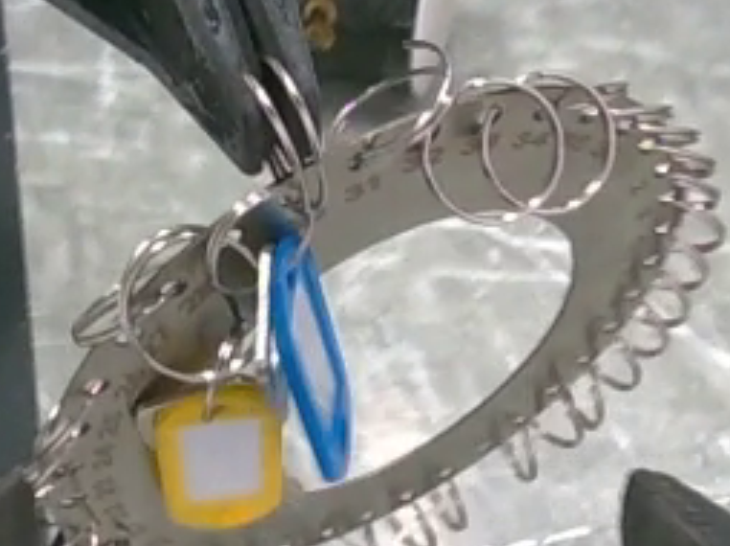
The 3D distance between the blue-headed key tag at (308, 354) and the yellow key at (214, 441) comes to 2.8 cm.
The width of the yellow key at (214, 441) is 2.1 cm.
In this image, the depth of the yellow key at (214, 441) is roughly 19.1 cm.
